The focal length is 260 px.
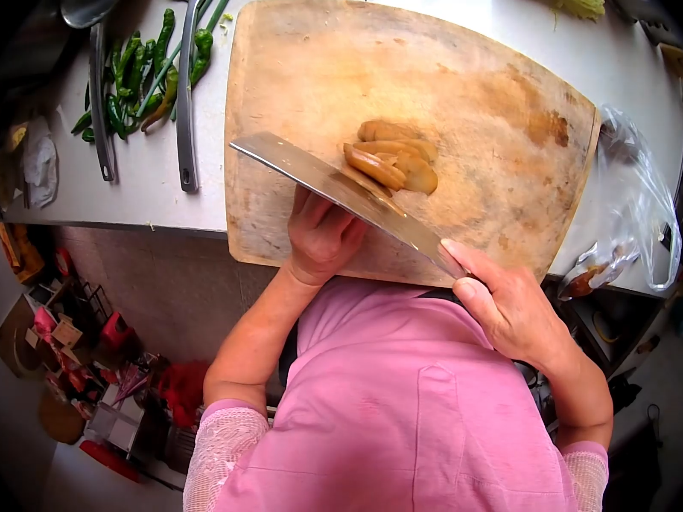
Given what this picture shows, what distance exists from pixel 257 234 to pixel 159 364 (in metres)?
2.576

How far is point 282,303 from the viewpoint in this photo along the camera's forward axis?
27.4 centimetres

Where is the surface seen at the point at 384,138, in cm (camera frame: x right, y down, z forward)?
(3.9, -10.8, 22.3)

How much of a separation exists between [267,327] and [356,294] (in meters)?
0.145

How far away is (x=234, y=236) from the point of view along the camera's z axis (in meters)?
0.297

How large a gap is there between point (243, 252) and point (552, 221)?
1.349ft

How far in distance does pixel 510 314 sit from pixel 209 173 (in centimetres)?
34.0

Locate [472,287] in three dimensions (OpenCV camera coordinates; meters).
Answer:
(0.090, 0.021, 0.165)

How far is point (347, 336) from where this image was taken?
11.73 inches

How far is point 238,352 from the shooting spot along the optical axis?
27.6 centimetres

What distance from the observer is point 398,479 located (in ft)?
0.431

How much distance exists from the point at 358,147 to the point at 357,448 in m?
0.246

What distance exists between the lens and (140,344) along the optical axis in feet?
6.172

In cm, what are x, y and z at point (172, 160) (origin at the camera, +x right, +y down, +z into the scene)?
(-21.3, -12.3, 26.7)

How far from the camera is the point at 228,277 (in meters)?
1.403

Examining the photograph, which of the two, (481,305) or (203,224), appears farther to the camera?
(203,224)

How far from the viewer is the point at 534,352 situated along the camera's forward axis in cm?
15.5

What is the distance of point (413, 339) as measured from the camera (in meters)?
0.244

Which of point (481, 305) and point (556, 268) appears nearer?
point (481, 305)

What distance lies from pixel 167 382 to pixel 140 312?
617mm
